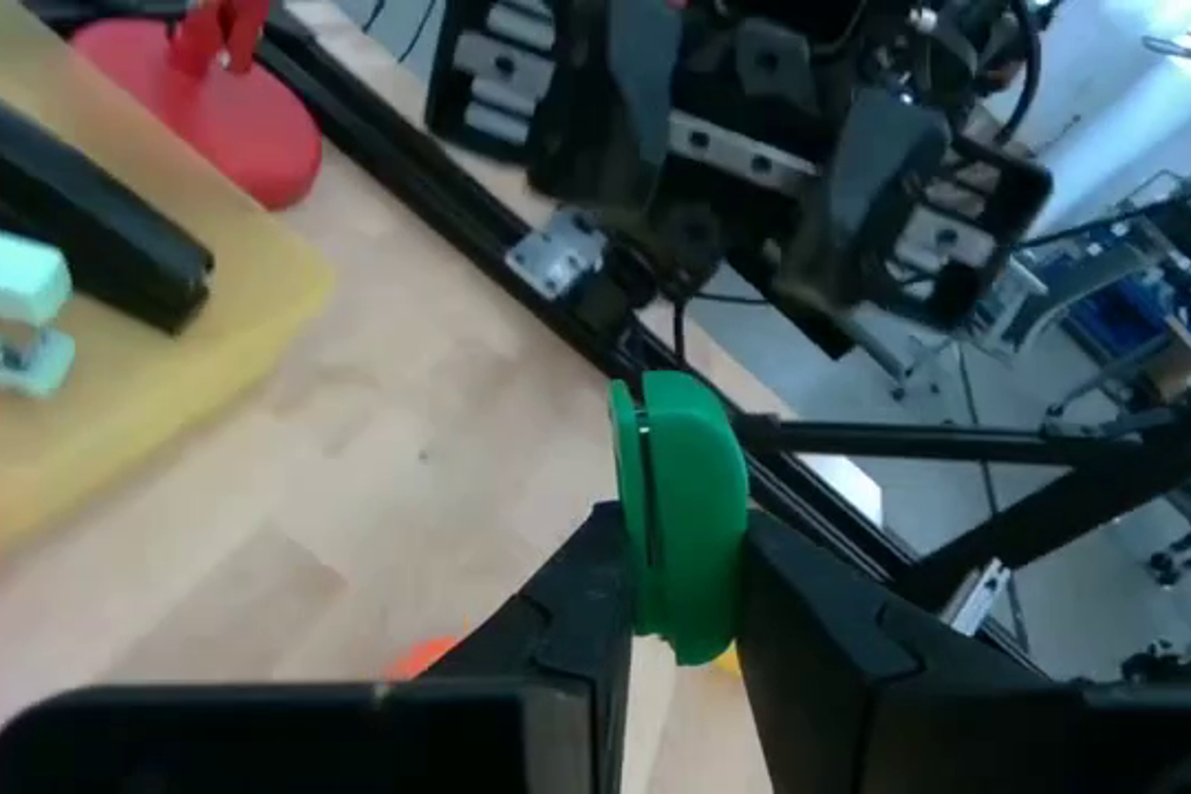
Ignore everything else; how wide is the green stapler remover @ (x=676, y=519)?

1.6 centimeters

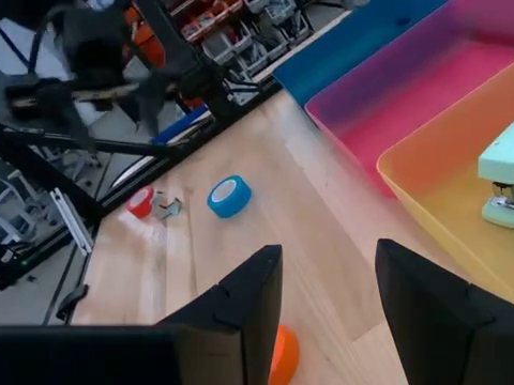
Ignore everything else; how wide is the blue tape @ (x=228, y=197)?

6.2 centimeters

